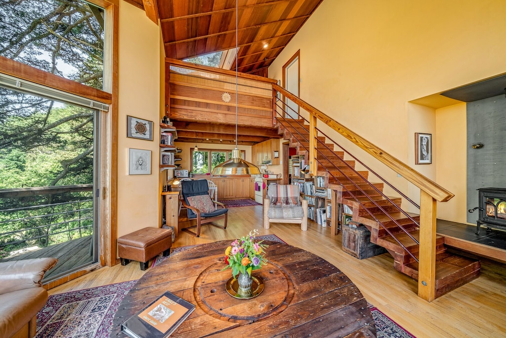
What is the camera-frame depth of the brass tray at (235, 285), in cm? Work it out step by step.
Edges: (225, 289), (264, 285)
Actual span across the view ~ 24.9 cm
Span in pixels = sqrt((264 - 225)**2 + (289 - 285)**2) = 39 px
Focal length ~ 190 px
Depth = focal length * actual span / span in pixels = 190 * 24.9 / 39 = 121.3 cm
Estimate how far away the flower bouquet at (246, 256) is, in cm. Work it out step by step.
Edges: (224, 268), (262, 241)
Actual span across the view ~ 29.1 cm
Span in pixels = sqrt((262 - 224)**2 + (268 - 241)**2) = 47 px
Depth = focal length * actual span / span in pixels = 190 * 29.1 / 47 = 117.6 cm
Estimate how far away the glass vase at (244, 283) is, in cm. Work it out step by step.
Edges: (246, 272), (245, 297)
Actual span across the view ~ 15.6 cm
Span in pixels = sqrt((246 - 245)**2 + (297 - 272)**2) = 25 px
Depth = focal length * actual span / span in pixels = 190 * 15.6 / 25 = 118.6 cm
